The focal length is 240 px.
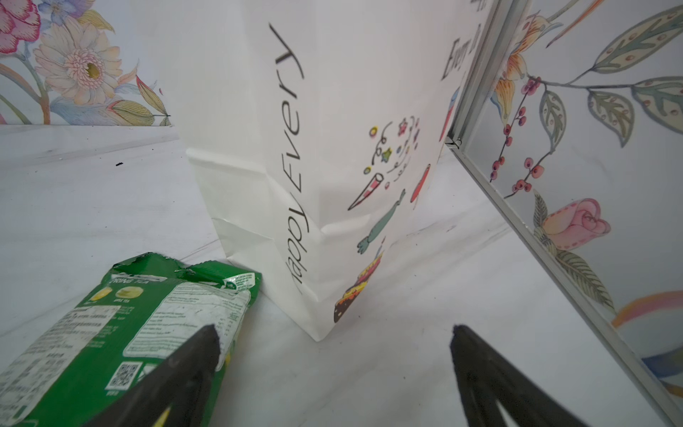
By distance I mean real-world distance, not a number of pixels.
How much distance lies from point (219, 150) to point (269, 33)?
0.230ft

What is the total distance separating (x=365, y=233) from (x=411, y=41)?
78mm

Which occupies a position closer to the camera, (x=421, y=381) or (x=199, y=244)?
(x=421, y=381)

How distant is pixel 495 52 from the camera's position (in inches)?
14.87

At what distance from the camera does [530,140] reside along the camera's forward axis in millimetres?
334

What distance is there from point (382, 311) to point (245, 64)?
18.5 cm

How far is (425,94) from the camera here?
10.1 centimetres

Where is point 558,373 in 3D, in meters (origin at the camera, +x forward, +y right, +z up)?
(0.168, 0.160, -0.114)

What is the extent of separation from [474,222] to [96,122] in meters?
0.64

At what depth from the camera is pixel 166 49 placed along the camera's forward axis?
104mm

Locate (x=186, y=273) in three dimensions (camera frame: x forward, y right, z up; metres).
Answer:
(0.203, -0.124, -0.057)

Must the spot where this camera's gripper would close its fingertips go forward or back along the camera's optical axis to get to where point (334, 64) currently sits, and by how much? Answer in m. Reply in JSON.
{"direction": "back", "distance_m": 0.026}

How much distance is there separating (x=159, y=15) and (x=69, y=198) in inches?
11.79

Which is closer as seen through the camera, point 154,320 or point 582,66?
point 154,320

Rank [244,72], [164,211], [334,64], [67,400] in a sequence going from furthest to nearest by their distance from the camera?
[164,211]
[67,400]
[244,72]
[334,64]

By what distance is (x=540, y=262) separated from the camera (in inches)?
9.48

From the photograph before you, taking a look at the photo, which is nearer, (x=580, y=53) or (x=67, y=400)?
(x=67, y=400)

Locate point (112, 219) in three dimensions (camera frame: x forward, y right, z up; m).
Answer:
(0.253, -0.234, -0.018)

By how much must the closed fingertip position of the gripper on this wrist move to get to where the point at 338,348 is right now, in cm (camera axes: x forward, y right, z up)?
(8.0, 0.6, -5.0)

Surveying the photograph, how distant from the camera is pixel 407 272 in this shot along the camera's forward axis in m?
0.22

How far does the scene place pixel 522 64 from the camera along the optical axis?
0.35 meters

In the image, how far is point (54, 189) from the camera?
0.921 ft

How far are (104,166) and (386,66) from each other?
0.40 meters

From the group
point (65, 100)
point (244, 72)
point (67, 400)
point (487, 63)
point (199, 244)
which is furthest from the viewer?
point (65, 100)

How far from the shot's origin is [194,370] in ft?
0.26

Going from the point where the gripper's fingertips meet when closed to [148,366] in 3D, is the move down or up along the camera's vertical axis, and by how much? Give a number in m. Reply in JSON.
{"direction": "down", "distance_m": 0.033}

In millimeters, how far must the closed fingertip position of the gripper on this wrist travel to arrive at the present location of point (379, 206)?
58
